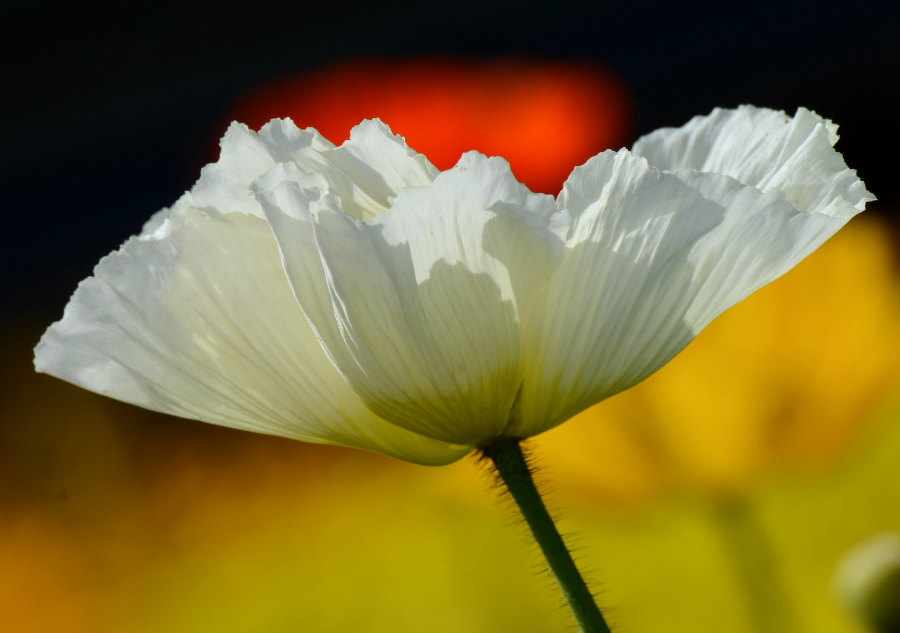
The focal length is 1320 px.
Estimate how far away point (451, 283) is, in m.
0.130
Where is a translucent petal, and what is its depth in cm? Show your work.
Pixel: (215, 337)
Edges: (85, 280), (464, 453)
Apparent size = √((464 − 85)² + (453 − 280)²) = 417 px
True size ≈ 4.2 cm
Depth = focal length × true size / apparent size = 1320 × 4.2 / 417 = 13.3 cm
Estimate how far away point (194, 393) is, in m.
0.137
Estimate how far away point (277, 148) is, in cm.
13.4
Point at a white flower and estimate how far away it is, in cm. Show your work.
Pixel: (445, 283)
Edges: (35, 352), (861, 207)
Apparent size = √((861 − 35)² + (352 − 207)²) = 839 px
True size ≈ 8.3 cm
Depth = focal length × true size / apparent size = 1320 × 8.3 / 839 = 13.1 cm
